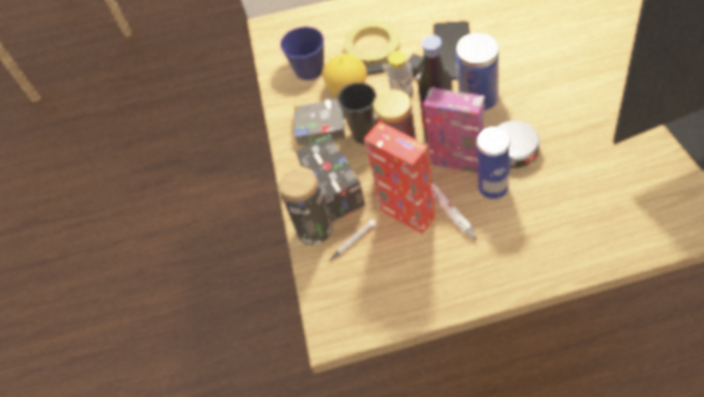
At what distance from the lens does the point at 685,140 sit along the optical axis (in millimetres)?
1252

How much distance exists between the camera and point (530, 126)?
1289mm

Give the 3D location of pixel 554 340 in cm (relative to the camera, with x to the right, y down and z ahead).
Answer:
(51.9, 35.8, 189.4)

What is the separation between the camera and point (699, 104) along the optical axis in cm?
118.3

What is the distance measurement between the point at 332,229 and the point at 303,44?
1.348 ft

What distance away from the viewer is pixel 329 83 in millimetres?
1393

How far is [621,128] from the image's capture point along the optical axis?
3.780 ft

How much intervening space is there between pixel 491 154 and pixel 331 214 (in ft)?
0.94

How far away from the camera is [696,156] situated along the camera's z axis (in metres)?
1.23

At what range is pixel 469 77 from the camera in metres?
1.29

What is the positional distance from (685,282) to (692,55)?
1.03 metres

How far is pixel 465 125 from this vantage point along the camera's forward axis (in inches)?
46.98

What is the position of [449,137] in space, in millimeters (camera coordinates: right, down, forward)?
(164, -102, 1234)
